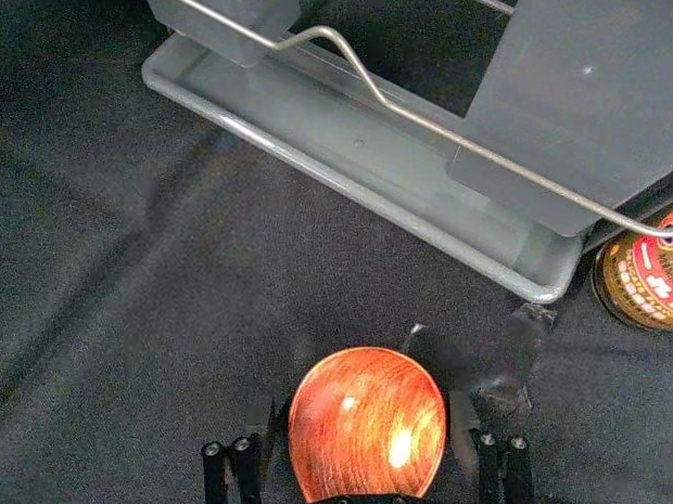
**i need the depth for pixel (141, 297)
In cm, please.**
20.6

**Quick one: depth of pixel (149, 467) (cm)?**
18.8

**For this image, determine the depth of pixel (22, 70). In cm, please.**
23.9

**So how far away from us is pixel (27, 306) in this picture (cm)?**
20.4

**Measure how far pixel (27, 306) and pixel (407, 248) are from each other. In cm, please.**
18.8

